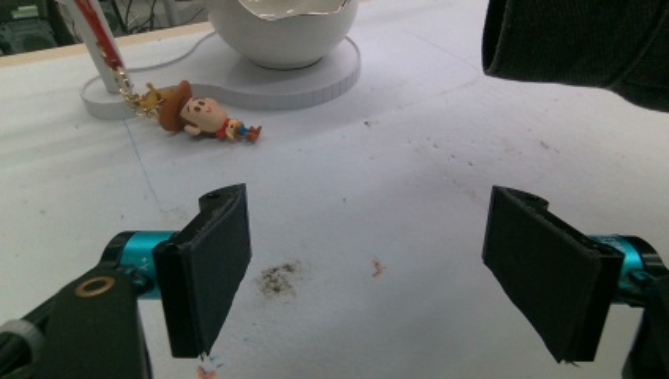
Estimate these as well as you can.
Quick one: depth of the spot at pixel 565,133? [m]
Around 0.306 m.
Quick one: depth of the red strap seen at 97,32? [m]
Around 0.231 m.
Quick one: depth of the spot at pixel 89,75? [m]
Around 0.331 m.
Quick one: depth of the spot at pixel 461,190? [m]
Around 0.244 m.
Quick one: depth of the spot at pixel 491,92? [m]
Around 0.357 m.
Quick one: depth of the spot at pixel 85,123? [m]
Around 0.279 m.
